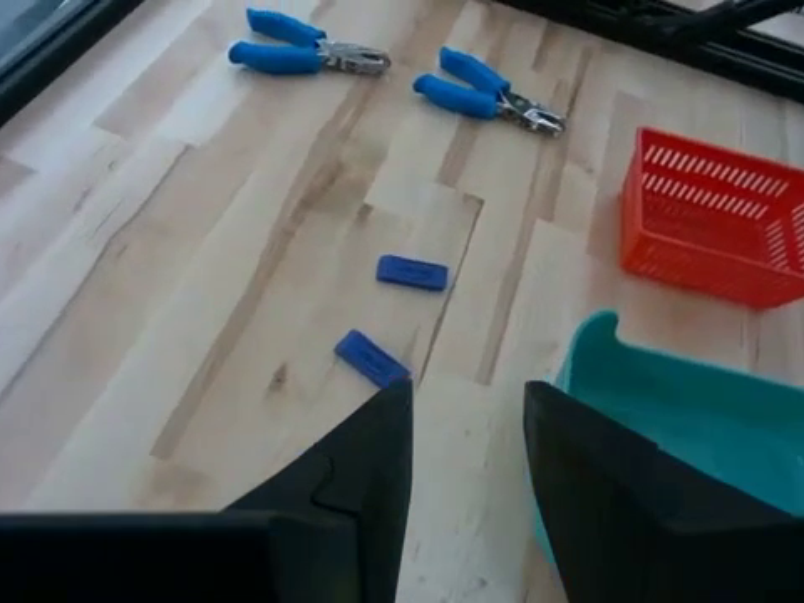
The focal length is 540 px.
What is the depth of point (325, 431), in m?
0.326
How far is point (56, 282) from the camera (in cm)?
34.8
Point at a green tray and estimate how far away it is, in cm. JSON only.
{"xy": [684, 402], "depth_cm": 35.3}
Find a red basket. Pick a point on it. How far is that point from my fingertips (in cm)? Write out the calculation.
Where the fingertips would meet: at (470, 400), depth ≈ 11.0 cm
Red basket: at (734, 218), depth ≈ 45.9 cm
Forward = object depth − fingertip depth = 45.9 − 11.0 = 34.9 cm
Right of the fingertips ≈ 25.8 cm
Down from the fingertips ≈ -9.4 cm
Straight-line distance = √(forward² + right² + down²) = √(34.9² + 25.8² + (-9.4)²) = 44.4 cm
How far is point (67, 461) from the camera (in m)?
0.296
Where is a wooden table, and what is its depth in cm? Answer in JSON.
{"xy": [131, 287], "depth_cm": 35.4}
